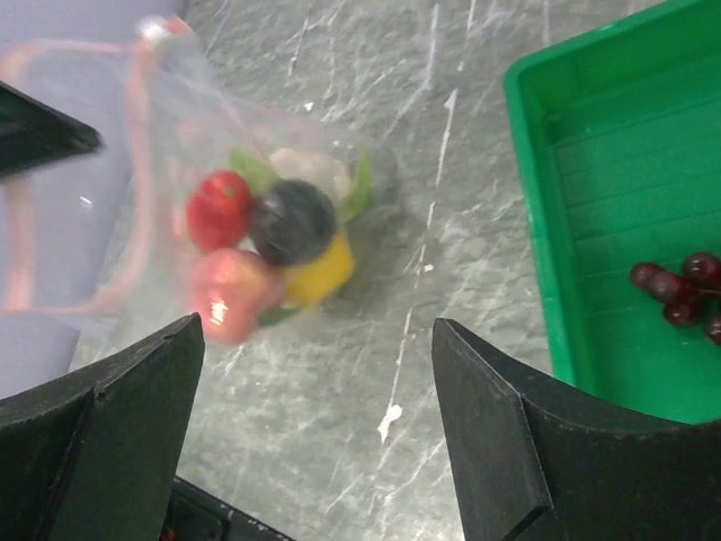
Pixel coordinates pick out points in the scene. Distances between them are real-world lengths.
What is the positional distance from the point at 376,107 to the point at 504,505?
1.550 feet

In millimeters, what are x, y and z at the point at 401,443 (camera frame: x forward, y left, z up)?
(398, -33, -140)

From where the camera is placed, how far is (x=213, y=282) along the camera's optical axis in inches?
13.62

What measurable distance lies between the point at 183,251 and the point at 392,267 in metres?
0.18

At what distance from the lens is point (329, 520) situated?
411 mm

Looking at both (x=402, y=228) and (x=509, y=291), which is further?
(x=402, y=228)

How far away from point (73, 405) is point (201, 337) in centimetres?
7.0

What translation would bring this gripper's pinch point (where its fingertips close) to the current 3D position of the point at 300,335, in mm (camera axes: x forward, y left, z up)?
(330, 47, -46)

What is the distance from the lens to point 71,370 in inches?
26.43

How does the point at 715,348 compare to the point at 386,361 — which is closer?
the point at 715,348

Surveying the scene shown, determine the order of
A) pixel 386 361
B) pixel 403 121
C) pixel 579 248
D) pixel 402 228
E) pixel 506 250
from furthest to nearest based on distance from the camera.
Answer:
pixel 403 121
pixel 402 228
pixel 386 361
pixel 506 250
pixel 579 248

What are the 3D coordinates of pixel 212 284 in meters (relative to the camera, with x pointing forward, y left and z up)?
(0.345, 0.106, -0.010)

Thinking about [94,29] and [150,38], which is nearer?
[150,38]

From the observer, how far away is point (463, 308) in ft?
1.32

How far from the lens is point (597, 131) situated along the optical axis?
38.5 cm

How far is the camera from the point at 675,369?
1.048ft

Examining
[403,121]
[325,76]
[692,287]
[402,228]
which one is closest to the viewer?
[692,287]

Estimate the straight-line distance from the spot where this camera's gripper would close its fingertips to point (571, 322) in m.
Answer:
0.23

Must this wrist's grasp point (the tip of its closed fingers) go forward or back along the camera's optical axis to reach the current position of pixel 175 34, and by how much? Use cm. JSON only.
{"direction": "forward", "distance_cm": 12.3}

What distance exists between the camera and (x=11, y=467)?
0.197 feet

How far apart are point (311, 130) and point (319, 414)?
30.6 centimetres

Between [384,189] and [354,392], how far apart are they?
19.3 cm

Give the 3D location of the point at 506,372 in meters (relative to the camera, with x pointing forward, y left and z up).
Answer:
(0.099, -0.029, -0.020)

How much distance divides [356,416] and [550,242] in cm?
21.7

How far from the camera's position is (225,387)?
1.676 feet

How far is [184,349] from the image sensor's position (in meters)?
0.13

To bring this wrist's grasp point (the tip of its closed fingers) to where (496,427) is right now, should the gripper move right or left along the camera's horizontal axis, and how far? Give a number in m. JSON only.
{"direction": "right", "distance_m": 0.038}
